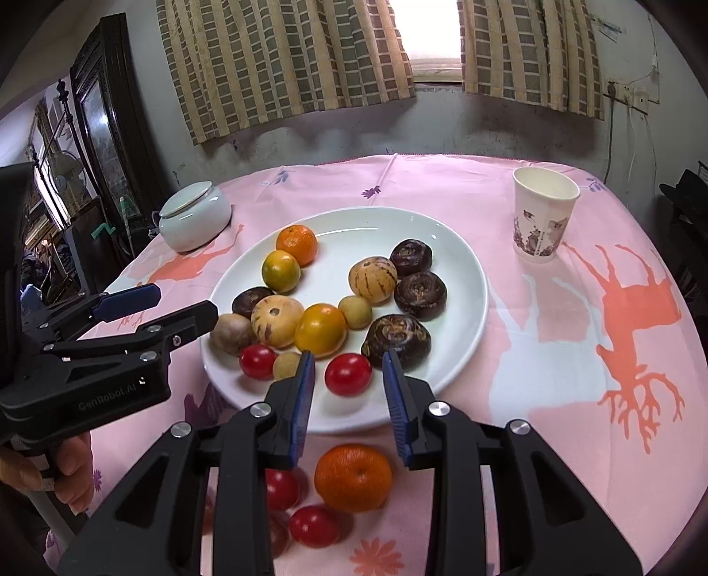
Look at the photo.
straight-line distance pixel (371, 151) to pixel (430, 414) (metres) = 0.968
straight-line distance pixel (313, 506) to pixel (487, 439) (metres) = 0.117
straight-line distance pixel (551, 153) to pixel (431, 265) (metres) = 0.846
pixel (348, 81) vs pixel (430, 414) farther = pixel (348, 81)
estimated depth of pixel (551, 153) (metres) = 0.648
